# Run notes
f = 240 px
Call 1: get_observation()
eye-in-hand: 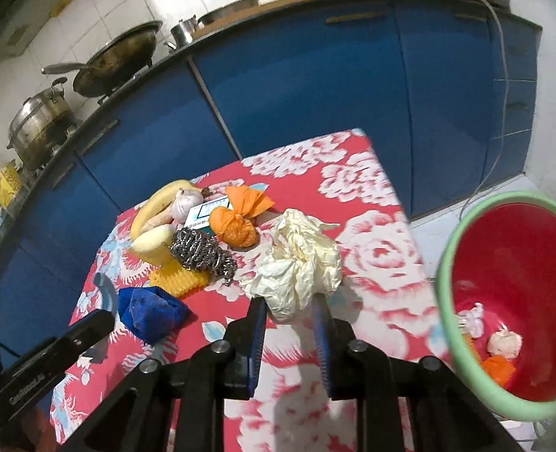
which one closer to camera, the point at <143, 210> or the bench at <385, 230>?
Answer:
The bench at <385, 230>.
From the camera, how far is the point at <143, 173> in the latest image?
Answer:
54.6 centimeters.
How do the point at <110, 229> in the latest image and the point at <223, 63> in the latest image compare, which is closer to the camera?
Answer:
The point at <223, 63> in the latest image.
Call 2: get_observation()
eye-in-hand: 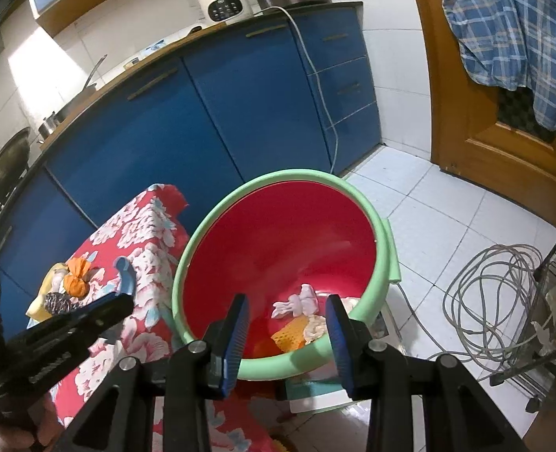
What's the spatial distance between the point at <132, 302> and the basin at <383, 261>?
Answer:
21.0 centimeters.
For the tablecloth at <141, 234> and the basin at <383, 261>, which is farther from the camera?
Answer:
The tablecloth.
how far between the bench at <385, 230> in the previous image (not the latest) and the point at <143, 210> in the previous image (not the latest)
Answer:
37.7 centimeters.
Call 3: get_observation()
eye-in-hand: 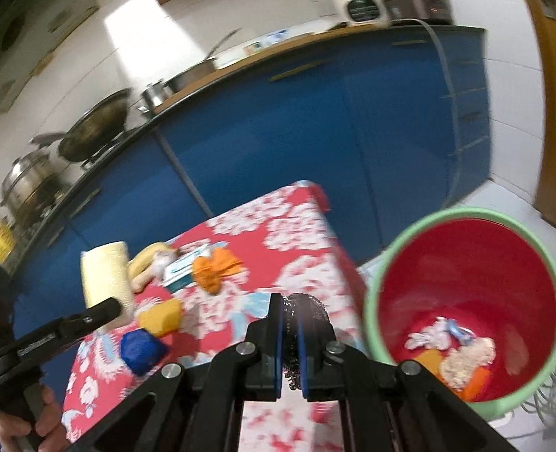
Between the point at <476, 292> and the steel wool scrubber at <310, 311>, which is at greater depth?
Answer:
The point at <476, 292>.
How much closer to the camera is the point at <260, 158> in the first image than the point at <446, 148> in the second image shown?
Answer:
40.1 centimeters.
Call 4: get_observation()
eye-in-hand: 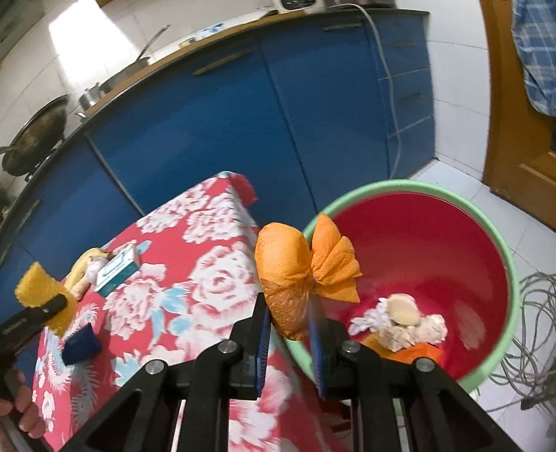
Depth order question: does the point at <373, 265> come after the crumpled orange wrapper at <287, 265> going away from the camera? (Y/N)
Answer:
Y.
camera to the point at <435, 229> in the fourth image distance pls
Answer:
26.4 centimeters.
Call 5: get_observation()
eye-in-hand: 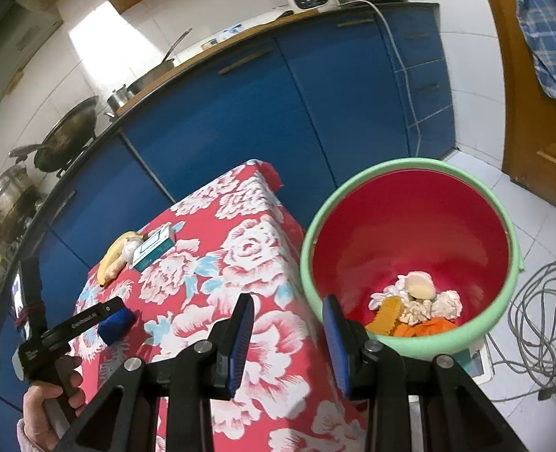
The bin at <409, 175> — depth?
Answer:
28.9 centimeters.
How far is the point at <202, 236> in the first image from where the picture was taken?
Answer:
23.4 centimeters.
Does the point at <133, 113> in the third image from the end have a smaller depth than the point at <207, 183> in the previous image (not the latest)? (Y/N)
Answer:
N.
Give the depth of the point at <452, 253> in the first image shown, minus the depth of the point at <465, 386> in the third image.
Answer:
-3.5 centimeters.
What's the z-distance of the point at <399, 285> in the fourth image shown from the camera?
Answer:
37.7 centimeters.
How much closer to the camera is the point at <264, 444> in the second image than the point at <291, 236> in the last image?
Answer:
17.9 centimeters.
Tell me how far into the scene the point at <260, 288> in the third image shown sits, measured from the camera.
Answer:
28.4 centimeters.
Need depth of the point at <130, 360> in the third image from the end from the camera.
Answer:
22.9 centimeters.
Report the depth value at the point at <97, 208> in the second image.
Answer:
54.9 centimeters.
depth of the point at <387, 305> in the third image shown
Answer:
26.4 centimeters.
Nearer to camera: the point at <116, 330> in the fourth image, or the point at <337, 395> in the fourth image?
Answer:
The point at <337, 395> in the fourth image.
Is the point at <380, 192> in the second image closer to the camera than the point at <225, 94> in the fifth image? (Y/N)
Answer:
N.
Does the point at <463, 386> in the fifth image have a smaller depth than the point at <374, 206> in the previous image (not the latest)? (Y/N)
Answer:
Y.
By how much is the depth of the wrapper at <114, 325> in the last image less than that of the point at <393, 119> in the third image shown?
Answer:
36.2 centimeters.
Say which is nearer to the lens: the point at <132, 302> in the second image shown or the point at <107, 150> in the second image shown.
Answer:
The point at <132, 302> in the second image shown.
